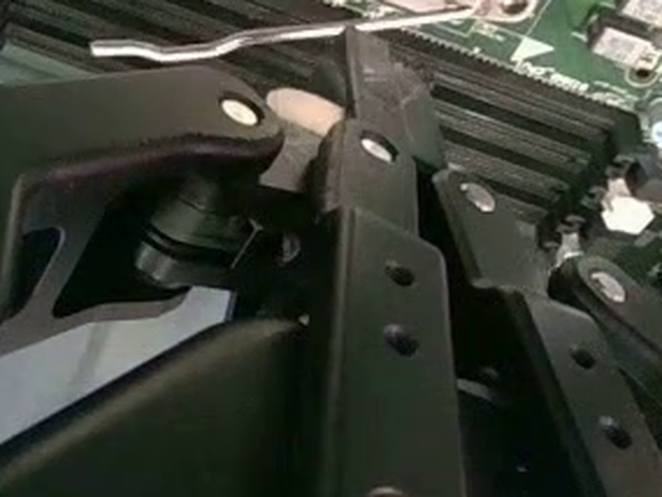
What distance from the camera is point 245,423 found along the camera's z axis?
0.08 meters

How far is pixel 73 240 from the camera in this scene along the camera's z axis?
98 millimetres

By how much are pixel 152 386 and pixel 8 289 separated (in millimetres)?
14

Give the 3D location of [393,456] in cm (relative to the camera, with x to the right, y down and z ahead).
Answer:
(0.5, 1.6, 7.4)

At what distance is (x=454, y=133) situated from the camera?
0.21 meters

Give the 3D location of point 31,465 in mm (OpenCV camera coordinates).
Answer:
(-21, 15, 67)

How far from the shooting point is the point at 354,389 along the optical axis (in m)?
0.08

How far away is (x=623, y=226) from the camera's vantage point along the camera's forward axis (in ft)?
0.66

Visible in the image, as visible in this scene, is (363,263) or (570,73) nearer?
(363,263)

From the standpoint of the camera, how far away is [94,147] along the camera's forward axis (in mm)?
94

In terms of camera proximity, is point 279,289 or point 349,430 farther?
point 279,289

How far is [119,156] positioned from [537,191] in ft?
0.46

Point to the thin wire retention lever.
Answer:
(265, 35)

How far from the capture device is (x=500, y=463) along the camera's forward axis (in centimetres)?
9.1

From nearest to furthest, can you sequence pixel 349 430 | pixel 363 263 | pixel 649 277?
pixel 349 430
pixel 363 263
pixel 649 277

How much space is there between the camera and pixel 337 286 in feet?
0.29

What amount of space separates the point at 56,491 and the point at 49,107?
0.04 m
